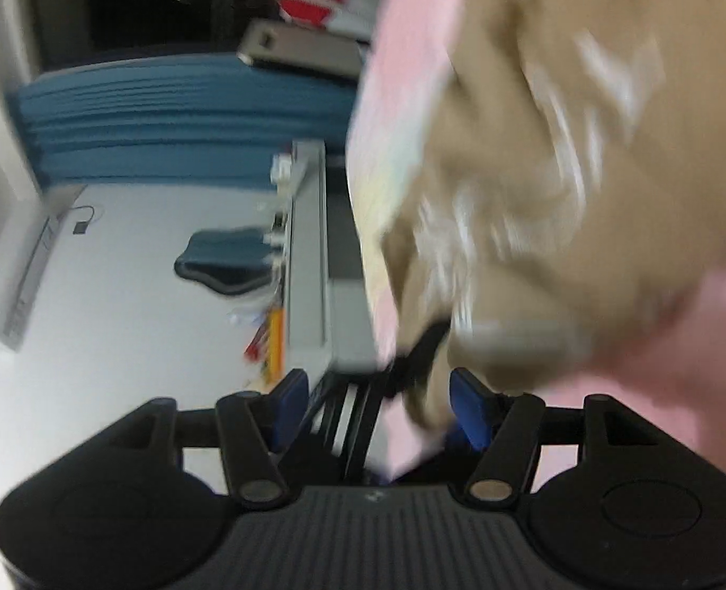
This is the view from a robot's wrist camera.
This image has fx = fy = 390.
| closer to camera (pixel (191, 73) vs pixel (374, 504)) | Pixel (374, 504) |
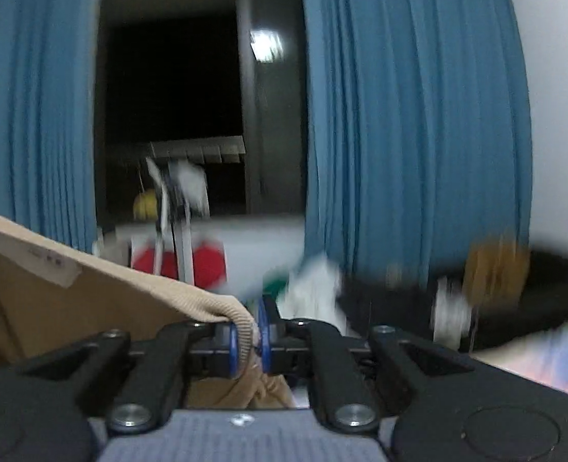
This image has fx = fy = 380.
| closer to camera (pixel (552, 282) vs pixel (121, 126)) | Pixel (552, 282) |
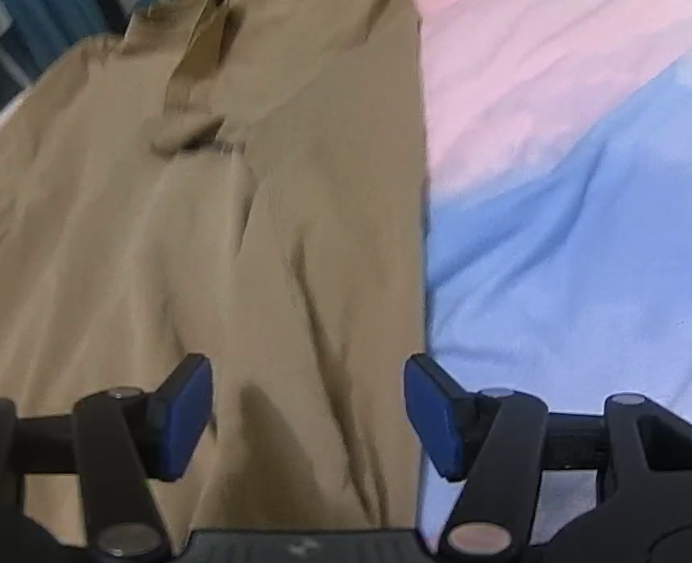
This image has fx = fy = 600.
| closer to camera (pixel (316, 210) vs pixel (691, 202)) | Pixel (691, 202) |
